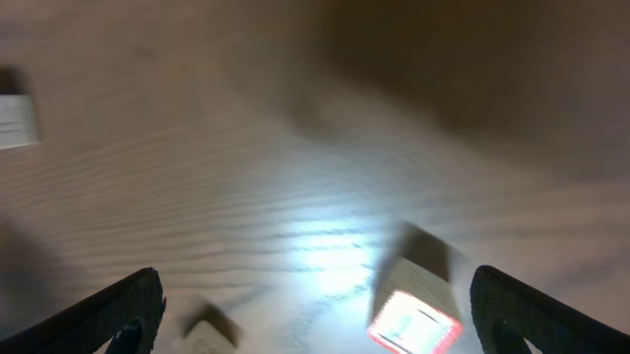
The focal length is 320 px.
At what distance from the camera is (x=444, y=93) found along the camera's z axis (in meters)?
0.139

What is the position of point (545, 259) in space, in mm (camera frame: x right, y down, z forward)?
(107, 38, 145)

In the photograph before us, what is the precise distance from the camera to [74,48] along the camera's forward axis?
0.590 feet

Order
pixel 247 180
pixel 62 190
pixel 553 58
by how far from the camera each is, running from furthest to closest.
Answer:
pixel 62 190 > pixel 247 180 > pixel 553 58

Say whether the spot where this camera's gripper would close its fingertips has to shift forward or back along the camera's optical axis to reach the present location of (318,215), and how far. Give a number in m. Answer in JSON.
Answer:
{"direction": "forward", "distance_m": 0.072}

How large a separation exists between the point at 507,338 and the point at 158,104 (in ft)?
0.600

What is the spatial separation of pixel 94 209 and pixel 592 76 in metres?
0.271

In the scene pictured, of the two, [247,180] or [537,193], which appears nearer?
[537,193]

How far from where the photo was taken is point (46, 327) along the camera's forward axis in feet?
0.199

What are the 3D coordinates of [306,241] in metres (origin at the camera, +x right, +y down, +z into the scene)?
(-0.003, 0.035, 0.172)

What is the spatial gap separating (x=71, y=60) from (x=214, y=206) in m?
0.118

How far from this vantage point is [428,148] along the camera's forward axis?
146 mm

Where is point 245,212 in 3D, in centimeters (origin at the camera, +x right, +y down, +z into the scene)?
(-3.7, 2.1, 17.7)

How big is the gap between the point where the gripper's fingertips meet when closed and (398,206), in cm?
7.7

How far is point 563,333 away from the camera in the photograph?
6.1cm

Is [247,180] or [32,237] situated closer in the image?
[247,180]

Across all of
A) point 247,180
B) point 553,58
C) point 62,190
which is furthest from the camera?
point 62,190

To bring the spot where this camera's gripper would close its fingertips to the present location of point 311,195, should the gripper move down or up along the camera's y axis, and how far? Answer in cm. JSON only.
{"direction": "up", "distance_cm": 2.5}

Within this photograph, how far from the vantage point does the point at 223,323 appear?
0.655 ft

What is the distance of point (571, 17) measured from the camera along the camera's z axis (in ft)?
0.401

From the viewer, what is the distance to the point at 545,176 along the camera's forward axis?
0.137m

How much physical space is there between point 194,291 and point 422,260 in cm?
13.9

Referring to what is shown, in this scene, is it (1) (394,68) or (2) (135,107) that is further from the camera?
(2) (135,107)

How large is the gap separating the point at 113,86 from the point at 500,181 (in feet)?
0.679

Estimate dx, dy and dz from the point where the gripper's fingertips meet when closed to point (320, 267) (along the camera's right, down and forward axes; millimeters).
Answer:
(5, 15, 79)

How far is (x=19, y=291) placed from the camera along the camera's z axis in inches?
9.52
